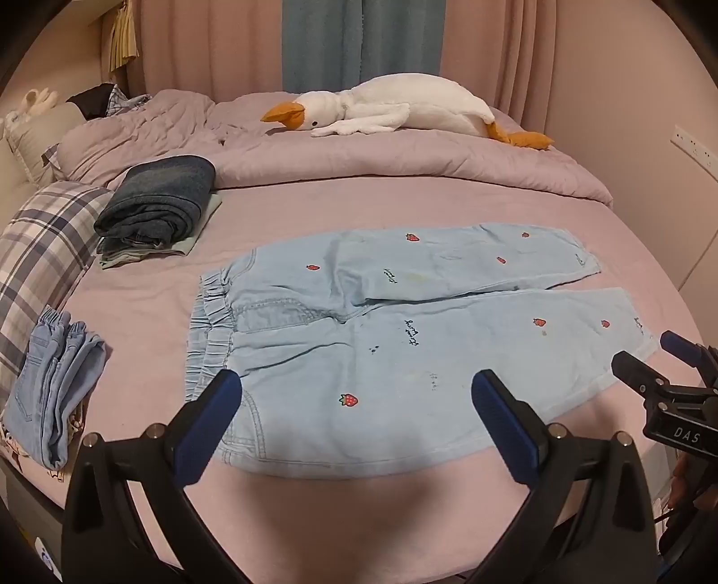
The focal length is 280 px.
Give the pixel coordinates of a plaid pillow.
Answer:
[40, 251]

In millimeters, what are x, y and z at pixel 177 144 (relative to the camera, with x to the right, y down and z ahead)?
(-574, -464, 644)

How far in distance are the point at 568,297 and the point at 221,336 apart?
456mm

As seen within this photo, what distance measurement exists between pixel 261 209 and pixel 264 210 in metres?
0.010

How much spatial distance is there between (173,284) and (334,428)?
307mm

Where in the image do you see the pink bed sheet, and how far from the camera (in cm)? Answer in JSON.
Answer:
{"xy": [314, 210], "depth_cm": 46.7}

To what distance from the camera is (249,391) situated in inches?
8.87

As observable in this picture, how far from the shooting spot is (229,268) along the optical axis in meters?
0.343

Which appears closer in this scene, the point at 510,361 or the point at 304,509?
the point at 304,509

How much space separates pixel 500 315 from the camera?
0.291 metres

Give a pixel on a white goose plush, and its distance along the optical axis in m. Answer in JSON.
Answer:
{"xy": [403, 110], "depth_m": 0.609}

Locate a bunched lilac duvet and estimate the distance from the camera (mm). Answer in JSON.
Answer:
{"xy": [403, 152], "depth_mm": 538}

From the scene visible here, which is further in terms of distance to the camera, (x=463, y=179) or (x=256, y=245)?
(x=463, y=179)

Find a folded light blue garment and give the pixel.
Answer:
[54,386]

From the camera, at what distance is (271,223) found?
441 mm

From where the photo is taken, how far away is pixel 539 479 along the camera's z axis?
0.155ft

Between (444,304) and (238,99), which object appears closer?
(444,304)

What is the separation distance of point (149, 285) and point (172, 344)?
13.9cm

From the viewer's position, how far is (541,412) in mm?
207

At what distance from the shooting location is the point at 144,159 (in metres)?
0.566

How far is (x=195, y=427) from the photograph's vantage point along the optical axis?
6.7 centimetres

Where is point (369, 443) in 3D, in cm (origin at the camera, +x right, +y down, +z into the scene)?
(1.0, 12.7, 20.3)
